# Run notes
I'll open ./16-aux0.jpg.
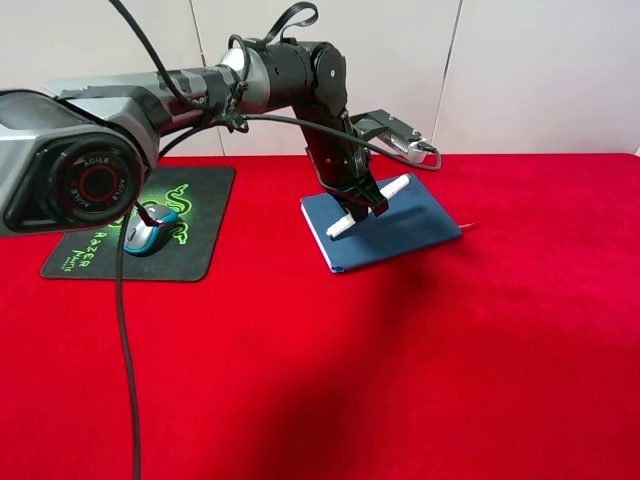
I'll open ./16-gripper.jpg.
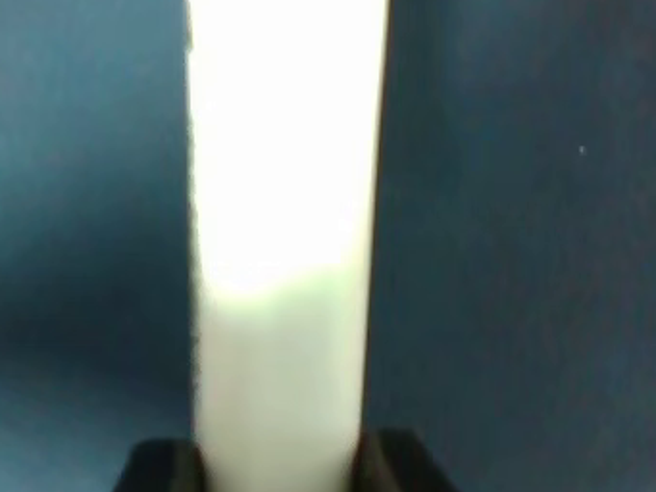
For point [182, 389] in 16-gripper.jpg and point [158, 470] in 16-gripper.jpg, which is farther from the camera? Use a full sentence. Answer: Between point [182, 389] in 16-gripper.jpg and point [158, 470] in 16-gripper.jpg, the one lying at greater depth is point [182, 389] in 16-gripper.jpg.
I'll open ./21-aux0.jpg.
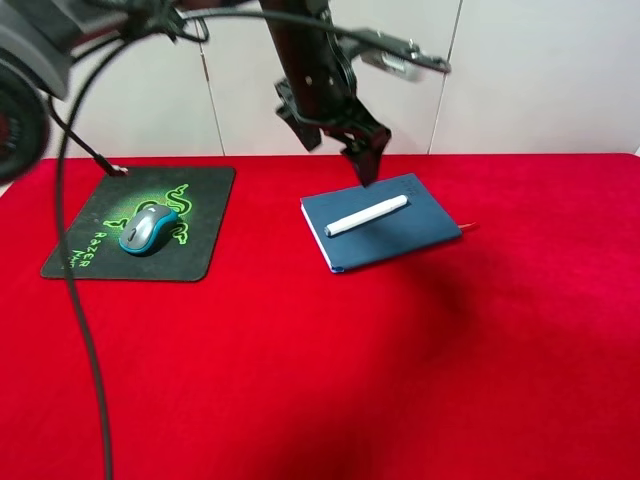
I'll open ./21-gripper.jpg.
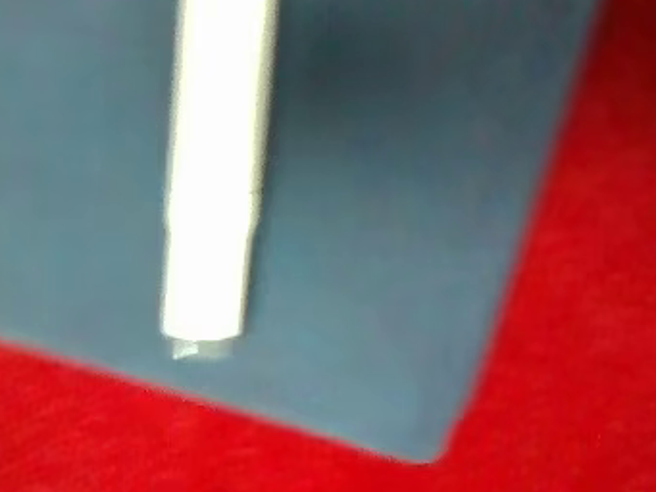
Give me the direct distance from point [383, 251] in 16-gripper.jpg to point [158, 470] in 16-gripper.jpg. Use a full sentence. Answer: Between point [383, 251] in 16-gripper.jpg and point [158, 470] in 16-gripper.jpg, the distance is 2.1 inches.
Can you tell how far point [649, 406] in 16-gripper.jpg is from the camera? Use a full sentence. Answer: Point [649, 406] in 16-gripper.jpg is at a depth of 6.3 inches.
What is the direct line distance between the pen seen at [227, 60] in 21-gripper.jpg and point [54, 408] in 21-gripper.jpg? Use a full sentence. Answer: A string stretched from the pen seen at [227, 60] in 21-gripper.jpg to point [54, 408] in 21-gripper.jpg would measure 3.8 inches.
